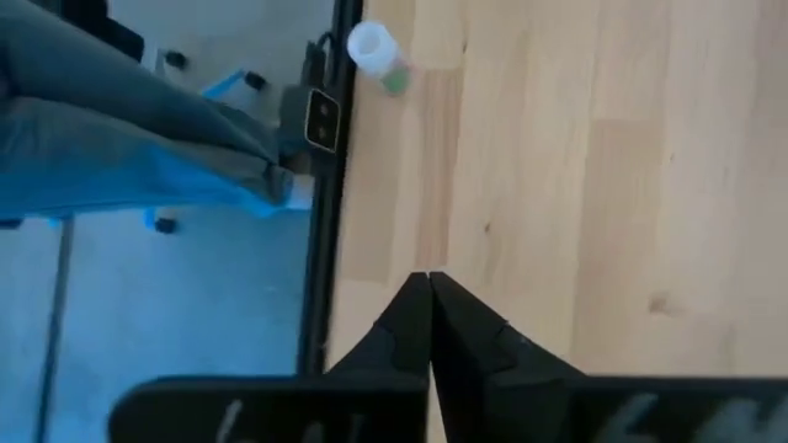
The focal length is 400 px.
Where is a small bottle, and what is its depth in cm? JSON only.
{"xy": [373, 48], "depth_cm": 28.8}
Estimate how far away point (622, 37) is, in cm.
28.1
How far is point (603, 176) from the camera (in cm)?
28.0
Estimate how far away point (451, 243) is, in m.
0.32
